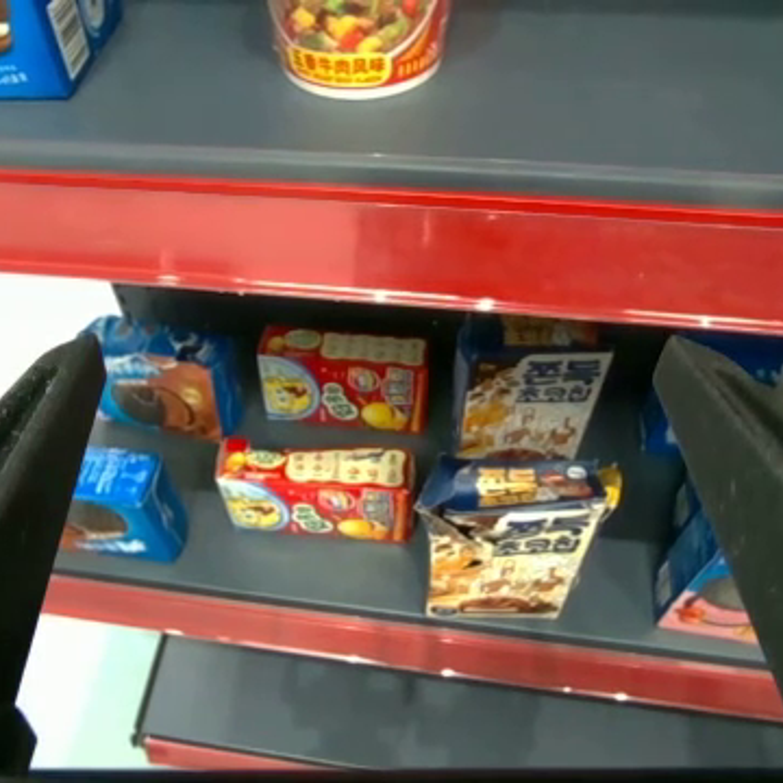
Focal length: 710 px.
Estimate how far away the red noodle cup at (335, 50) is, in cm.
26.2
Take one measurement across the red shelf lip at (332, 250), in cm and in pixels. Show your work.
Actual span ~ 3.8 cm
Opposite edges: (330, 296), (336, 185)
Span in the image = sqrt((336 - 330)**2 + (296 - 185)**2) = 111 px
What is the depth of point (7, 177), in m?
0.251
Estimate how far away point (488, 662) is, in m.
0.547
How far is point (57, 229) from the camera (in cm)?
25.8
